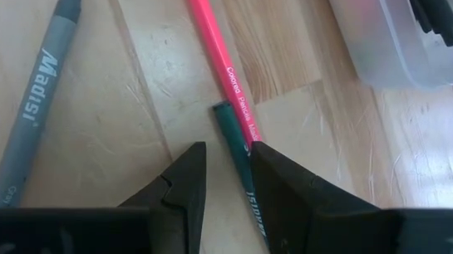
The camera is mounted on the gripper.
The vertical direction in the image that takes the gripper toward the grey crayon is up.
Relative to the gripper, the grey crayon is on the left.
